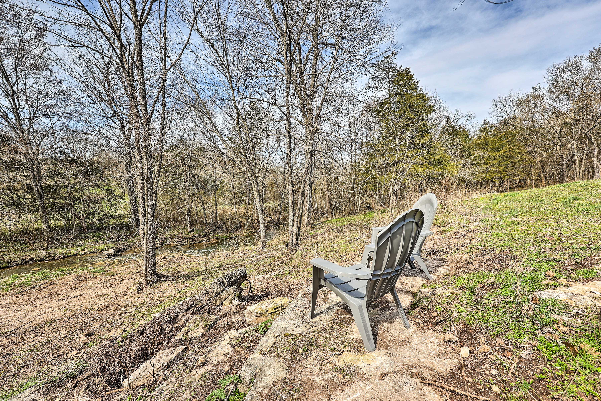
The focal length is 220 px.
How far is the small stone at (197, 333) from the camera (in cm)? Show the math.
Opposite edges: (187, 337), (206, 328)
Physical size: about 26.2 cm
Size in the image = sqrt((206 - 187)^2 + (337 - 328)^2) = 21 px
Distance from the camera = focal length * physical size / size in the image = 220 * 26.2 / 21 = 274.5 cm
